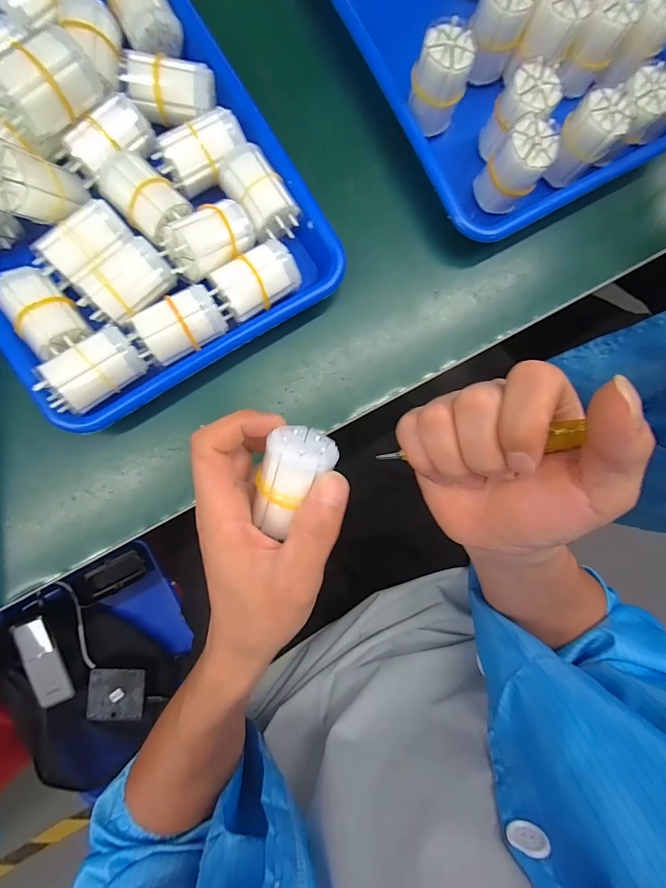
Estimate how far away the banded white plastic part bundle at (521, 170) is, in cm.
29.6
